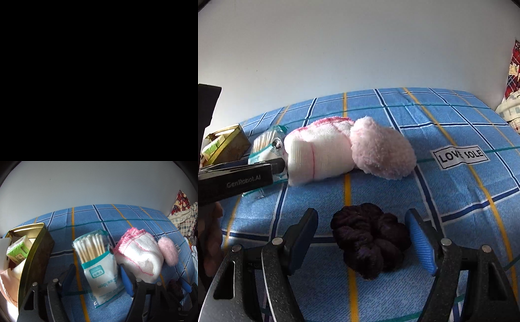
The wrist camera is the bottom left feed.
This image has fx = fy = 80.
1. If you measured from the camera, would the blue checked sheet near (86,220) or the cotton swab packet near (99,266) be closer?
the cotton swab packet
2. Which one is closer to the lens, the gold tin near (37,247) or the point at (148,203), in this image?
the gold tin near (37,247)
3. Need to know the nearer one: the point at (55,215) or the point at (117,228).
the point at (117,228)
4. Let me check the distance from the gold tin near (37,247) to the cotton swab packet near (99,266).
3.9 in
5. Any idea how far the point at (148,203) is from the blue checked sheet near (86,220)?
14.7 in
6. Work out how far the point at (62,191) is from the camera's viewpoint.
7.7 in
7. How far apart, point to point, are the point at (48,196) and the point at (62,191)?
2.2 in
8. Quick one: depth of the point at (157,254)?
3.4 in
